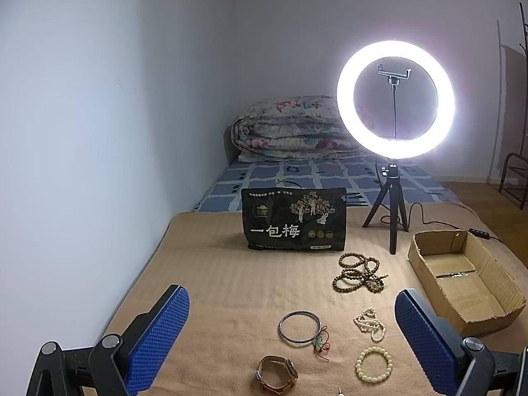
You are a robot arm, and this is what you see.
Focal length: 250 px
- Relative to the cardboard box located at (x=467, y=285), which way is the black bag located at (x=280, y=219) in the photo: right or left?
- Left.
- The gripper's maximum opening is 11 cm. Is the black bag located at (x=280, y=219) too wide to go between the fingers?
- Yes.
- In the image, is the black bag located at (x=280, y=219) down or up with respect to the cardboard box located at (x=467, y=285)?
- Up.
